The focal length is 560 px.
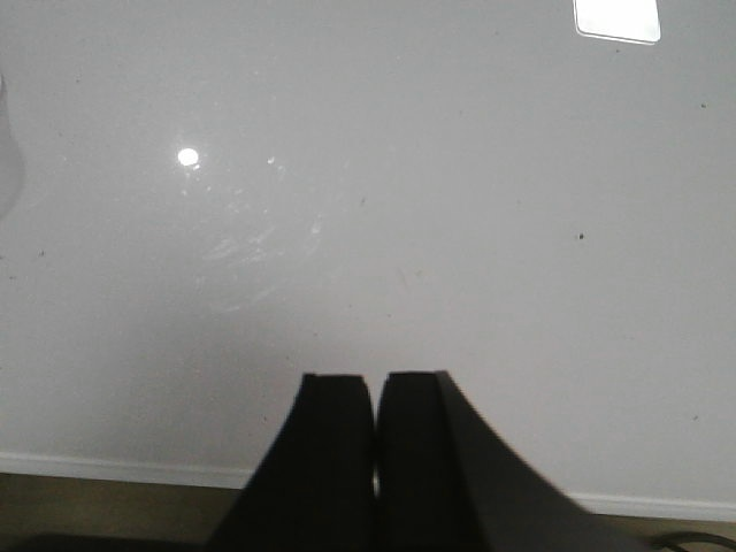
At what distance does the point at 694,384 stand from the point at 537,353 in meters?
0.099

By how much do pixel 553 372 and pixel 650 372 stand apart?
6.2 centimetres

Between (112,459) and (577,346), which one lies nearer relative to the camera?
(112,459)

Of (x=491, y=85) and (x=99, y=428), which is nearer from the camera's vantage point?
(x=99, y=428)

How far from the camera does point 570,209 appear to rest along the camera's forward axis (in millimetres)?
393

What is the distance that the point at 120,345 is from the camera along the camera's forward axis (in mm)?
331

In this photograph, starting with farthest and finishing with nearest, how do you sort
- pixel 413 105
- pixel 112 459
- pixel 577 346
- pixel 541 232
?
pixel 413 105
pixel 541 232
pixel 577 346
pixel 112 459

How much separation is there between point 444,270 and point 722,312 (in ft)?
0.610

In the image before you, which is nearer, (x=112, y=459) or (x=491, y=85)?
(x=112, y=459)

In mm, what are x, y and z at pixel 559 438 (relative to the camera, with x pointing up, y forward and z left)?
(-103, 335, -115)

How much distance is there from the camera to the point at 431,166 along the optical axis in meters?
0.396

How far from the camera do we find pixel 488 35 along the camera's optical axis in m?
0.445

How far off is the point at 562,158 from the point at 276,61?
0.219 metres

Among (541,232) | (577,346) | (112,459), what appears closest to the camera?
(112,459)

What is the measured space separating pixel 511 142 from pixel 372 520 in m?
0.371

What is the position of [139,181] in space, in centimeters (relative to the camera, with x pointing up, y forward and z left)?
(5.3, 37.0, 14.6)

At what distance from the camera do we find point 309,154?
1.280 feet

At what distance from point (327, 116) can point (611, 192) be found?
208 mm

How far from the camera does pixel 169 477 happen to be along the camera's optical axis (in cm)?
30.7

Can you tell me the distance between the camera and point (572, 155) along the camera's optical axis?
0.410 metres

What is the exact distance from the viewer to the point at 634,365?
0.356 meters

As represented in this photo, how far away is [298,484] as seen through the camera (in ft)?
0.258

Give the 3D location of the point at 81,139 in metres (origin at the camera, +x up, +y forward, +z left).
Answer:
(0.081, 0.377, 0.187)
